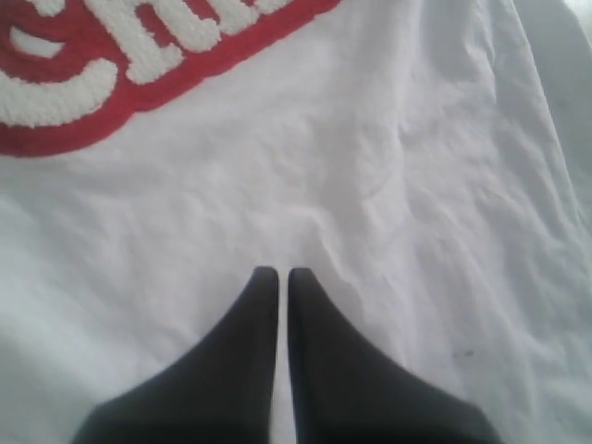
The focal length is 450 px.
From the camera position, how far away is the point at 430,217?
9.72 inches

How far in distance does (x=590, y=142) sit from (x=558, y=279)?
0.105 metres

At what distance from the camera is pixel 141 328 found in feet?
0.578

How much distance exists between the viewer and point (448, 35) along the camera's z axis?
280mm

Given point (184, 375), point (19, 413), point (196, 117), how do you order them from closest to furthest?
point (184, 375)
point (19, 413)
point (196, 117)

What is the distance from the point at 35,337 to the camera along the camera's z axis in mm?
161

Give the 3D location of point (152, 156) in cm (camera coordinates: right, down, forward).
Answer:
(-6.0, -1.9, 19.3)

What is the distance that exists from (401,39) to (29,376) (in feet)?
0.784

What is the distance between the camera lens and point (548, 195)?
28.5 centimetres

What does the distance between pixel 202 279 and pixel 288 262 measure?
0.040m

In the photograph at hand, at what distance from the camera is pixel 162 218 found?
0.189m

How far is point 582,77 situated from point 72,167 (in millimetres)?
330

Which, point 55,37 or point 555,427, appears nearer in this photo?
point 55,37

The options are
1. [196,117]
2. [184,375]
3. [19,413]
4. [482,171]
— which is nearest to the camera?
[184,375]

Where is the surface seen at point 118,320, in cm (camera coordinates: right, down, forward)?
(-6.6, 4.5, 17.3)

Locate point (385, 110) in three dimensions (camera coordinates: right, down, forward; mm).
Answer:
(49, -49, 248)

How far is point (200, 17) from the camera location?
216mm

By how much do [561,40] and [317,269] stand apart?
9.91 inches

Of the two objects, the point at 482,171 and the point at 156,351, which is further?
the point at 482,171

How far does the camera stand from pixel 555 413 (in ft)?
0.821

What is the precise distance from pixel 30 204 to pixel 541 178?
0.277 m

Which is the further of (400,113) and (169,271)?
(400,113)

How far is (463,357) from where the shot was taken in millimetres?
235
